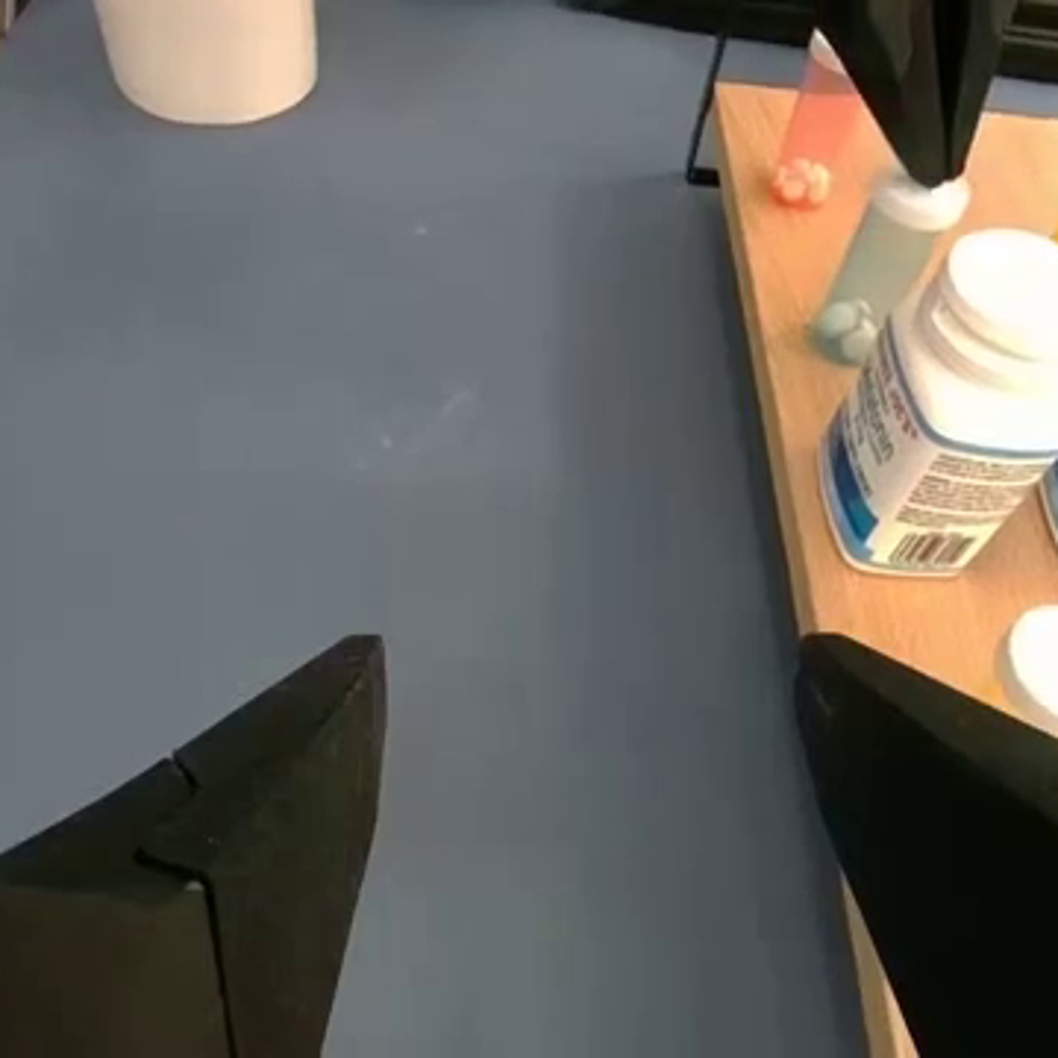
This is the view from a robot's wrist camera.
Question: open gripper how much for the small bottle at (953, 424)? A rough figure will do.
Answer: About 5 cm.

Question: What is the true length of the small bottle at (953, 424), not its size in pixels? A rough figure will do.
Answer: Around 9 cm long.

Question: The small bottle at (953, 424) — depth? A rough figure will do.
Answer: The depth is 22 cm.

